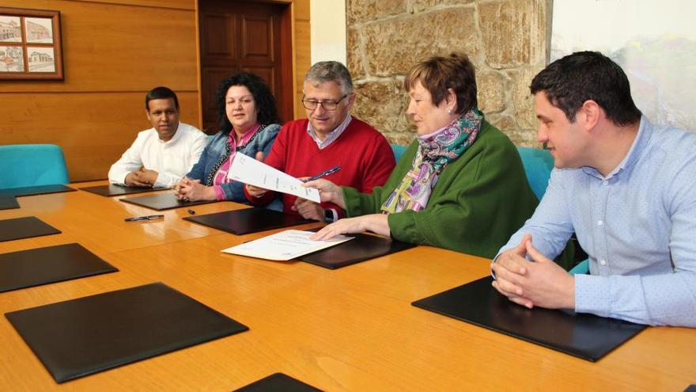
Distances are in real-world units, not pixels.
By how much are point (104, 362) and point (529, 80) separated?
2742mm

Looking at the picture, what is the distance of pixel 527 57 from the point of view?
3180 mm

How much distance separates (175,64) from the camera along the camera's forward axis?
4.79 meters

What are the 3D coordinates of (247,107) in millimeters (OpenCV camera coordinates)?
(-479, -424, 2918)

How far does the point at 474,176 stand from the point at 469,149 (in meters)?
0.11

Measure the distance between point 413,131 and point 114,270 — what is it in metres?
2.74

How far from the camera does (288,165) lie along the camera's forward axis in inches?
105

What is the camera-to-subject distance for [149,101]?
3.40 m

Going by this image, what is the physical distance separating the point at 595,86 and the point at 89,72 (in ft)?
13.2

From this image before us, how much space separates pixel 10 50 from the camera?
4082 millimetres

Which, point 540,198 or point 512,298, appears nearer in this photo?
point 512,298

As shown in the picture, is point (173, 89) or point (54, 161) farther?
point (173, 89)

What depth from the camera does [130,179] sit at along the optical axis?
294 cm

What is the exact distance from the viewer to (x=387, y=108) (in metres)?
4.11

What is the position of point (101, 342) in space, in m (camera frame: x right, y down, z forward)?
(-0.40, 0.24, 1.00)

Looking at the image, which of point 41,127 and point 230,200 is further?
point 41,127

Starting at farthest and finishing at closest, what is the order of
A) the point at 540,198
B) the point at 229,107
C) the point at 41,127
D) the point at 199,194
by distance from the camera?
the point at 41,127 → the point at 229,107 → the point at 199,194 → the point at 540,198

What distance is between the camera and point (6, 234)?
6.16ft

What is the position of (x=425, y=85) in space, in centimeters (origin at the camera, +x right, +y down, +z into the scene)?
(25, -35, 195)

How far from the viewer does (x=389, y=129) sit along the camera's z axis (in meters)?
4.11

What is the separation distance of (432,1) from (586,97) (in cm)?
258

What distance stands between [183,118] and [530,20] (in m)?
2.87

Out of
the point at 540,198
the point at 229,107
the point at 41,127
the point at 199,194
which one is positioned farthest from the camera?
the point at 41,127
